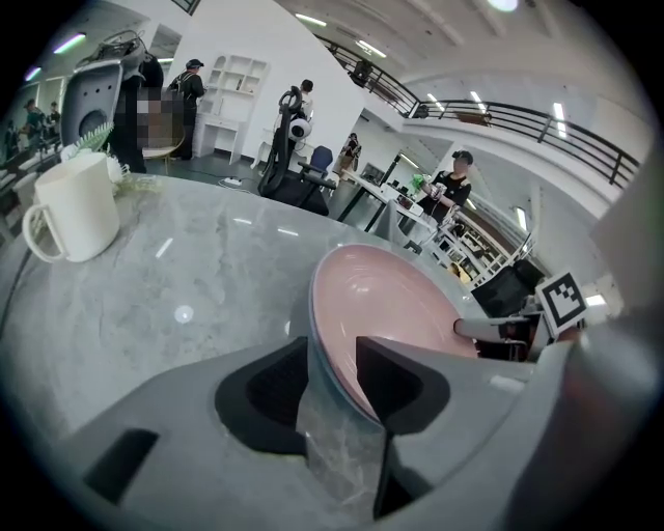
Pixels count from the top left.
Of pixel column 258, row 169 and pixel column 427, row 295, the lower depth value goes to pixel column 427, row 295.
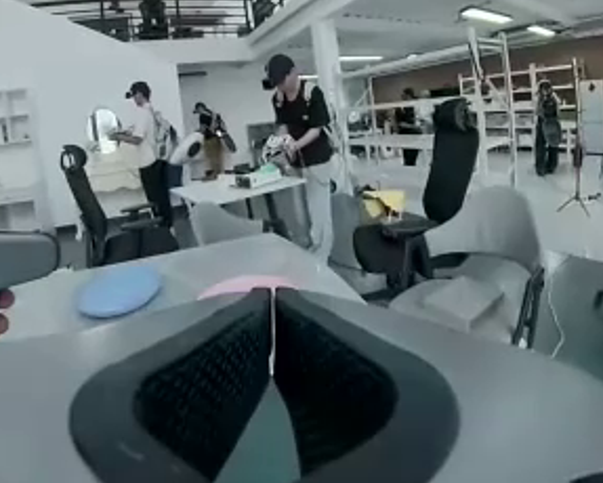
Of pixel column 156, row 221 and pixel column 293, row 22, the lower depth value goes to pixel column 156, row 221.
